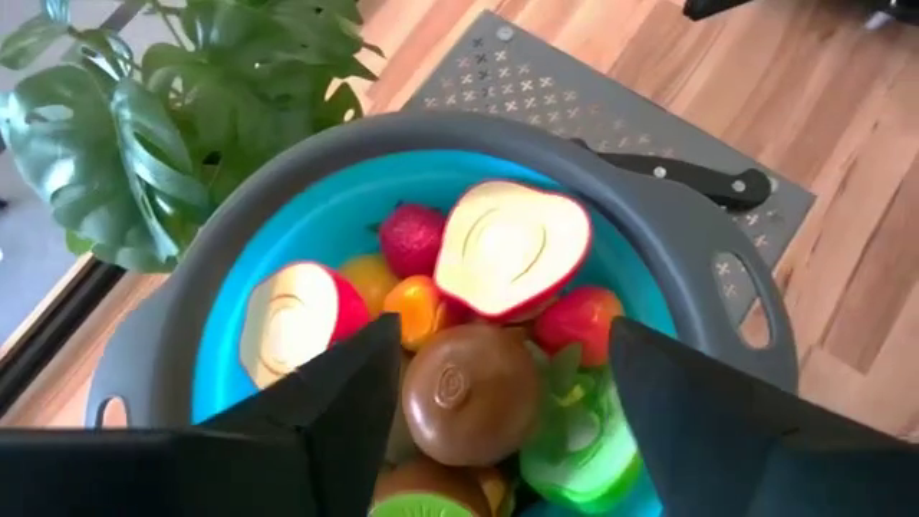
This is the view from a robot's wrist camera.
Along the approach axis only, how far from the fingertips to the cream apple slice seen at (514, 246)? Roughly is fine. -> 7 cm.
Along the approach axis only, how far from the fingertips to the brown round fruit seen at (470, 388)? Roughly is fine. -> 3 cm.
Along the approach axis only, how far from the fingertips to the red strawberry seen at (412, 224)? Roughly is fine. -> 9 cm.
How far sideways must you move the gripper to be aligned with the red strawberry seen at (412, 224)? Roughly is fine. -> About 3 cm left, I think.
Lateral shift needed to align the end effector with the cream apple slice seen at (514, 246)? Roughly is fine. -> Best guess: 1 cm right.
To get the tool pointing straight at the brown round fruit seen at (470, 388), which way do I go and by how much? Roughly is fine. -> Shift it 1 cm left and 4 cm down.
